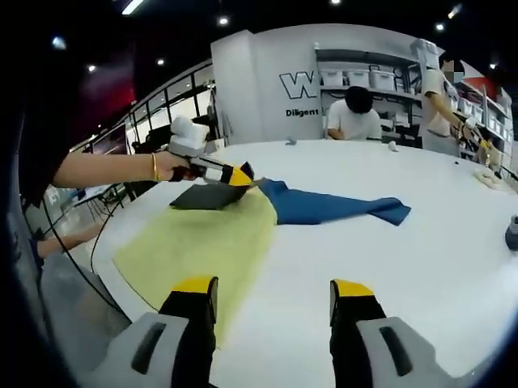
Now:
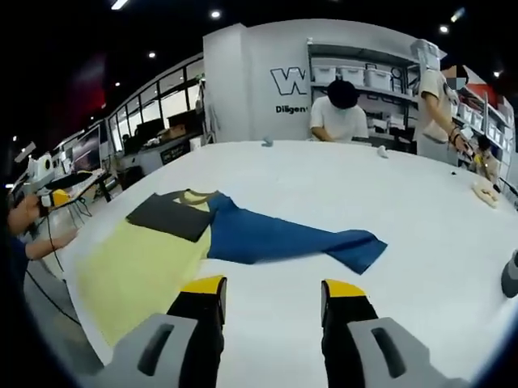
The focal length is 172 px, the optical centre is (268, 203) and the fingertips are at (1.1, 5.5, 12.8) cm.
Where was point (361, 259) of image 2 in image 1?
[395, 217]
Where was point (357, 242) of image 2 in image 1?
[388, 206]
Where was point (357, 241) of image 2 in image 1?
[388, 205]
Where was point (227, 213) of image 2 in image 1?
[281, 194]
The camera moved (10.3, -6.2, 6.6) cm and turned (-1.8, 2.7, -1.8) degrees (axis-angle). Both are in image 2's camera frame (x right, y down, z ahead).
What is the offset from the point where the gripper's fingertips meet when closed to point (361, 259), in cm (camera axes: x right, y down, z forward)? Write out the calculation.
Match in image 1: (395, 217)
Lens distortion: too large to triangulate
Estimated depth ≈ 23.4 cm
Right of the camera ≈ 14.9 cm
Down from the camera ≈ 9.0 cm
From the fingertips = (right, down, depth) - fingertips = (14.9, 9.0, 23.4) - (1.1, 5.5, 12.8) = (13.8, 3.5, 10.6) cm
Between the fingers? no
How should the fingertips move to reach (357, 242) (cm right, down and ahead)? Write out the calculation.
Match in image 1: (388, 206)
Lens distortion: too large to triangulate
Estimated depth ≈ 26.0 cm
Right of the camera ≈ 15.2 cm
Down from the camera ≈ 6.6 cm
From the fingertips = (right, down, depth) - fingertips = (15.2, 6.6, 26.0) - (1.1, 5.5, 12.8) = (14.1, 1.1, 13.2) cm
Between the fingers? no
